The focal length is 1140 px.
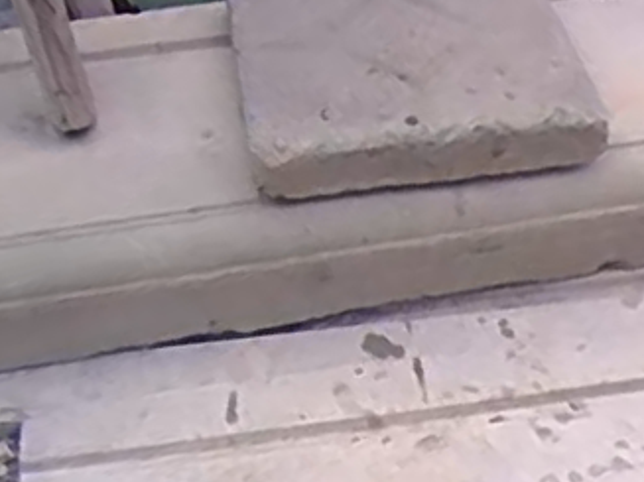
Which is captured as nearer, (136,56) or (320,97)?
(320,97)

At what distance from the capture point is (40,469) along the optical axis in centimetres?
74.4

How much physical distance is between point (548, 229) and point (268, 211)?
0.20m

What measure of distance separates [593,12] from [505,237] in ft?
0.78

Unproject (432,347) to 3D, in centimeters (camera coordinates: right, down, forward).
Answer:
(7.7, 7.4, 80.5)

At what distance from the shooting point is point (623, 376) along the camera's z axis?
0.77m

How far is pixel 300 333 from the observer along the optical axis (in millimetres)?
833

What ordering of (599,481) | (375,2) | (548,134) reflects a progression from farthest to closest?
(375,2)
(548,134)
(599,481)

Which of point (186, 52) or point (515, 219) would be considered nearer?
point (515, 219)

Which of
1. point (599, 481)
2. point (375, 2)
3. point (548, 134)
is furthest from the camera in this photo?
point (375, 2)

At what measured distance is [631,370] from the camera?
773mm

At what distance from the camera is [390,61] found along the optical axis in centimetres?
82.4

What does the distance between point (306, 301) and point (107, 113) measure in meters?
0.21

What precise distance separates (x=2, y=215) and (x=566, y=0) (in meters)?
0.49

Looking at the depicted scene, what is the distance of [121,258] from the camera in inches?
30.70

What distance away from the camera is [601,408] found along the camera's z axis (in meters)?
0.75

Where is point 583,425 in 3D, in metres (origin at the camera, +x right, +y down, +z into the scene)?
(0.168, 0.118, 0.740)

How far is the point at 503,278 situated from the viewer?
2.774 feet

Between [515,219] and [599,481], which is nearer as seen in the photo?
[599,481]

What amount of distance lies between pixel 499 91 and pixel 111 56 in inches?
12.57

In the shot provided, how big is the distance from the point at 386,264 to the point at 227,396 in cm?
14.4

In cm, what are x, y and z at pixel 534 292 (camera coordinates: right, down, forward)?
(15.8, 3.8, 85.4)

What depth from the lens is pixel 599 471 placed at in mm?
714
